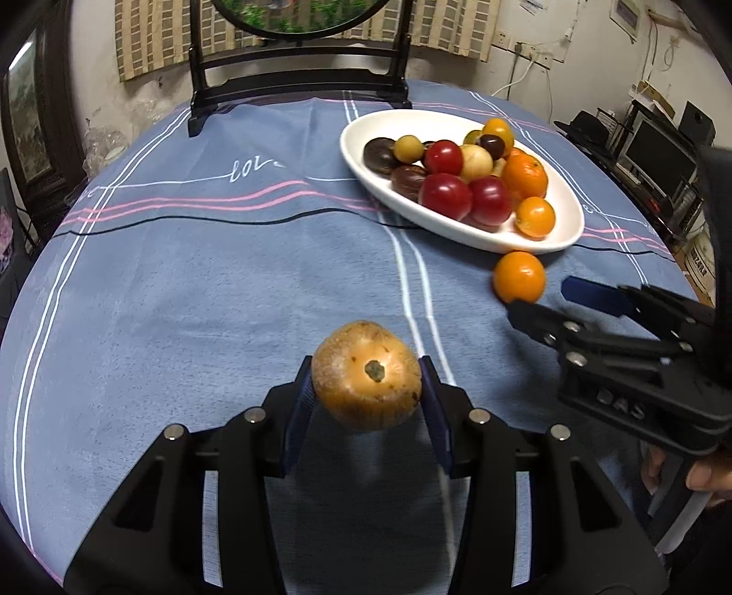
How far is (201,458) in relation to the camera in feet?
0.203

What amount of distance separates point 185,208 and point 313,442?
21.0 cm

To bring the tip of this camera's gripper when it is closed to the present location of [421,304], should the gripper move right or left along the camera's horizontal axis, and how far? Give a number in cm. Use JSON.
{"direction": "right", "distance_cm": 3.4}

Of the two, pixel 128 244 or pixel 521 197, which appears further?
pixel 521 197

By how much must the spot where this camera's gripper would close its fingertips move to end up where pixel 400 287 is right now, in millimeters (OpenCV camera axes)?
(21, -37, 43)

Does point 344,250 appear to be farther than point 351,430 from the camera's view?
Yes

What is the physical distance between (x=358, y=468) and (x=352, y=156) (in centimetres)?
22.7

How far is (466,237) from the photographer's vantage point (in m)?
0.174

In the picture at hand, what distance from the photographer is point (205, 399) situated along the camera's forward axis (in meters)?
0.121

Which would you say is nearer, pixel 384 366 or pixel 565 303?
pixel 384 366

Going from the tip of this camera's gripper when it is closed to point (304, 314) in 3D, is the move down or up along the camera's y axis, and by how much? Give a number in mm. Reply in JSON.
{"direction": "up", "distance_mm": 21}

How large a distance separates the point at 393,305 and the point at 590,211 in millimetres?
313

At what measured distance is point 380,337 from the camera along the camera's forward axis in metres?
0.111

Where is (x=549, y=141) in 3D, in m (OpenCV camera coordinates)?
(0.354, -0.287, 0.399)

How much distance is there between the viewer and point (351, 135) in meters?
0.244

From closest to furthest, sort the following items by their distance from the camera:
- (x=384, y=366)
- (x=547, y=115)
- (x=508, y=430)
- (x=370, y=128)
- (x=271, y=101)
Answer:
(x=508, y=430)
(x=384, y=366)
(x=370, y=128)
(x=271, y=101)
(x=547, y=115)

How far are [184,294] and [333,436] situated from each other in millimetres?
127

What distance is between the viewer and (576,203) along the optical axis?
22.5 cm

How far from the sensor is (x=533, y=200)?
19.9 cm

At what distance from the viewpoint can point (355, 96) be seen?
1.424ft

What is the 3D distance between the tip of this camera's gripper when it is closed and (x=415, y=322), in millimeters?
47

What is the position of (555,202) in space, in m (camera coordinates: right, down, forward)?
(0.210, -0.098, 0.248)

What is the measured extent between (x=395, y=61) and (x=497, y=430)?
52.2 centimetres

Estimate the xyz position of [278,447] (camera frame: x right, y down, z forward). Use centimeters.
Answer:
(-2.4, 4.4, 6.7)

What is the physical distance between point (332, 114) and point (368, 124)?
0.127m

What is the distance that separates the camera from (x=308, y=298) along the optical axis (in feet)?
0.537

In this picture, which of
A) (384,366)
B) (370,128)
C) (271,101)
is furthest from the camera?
(271,101)
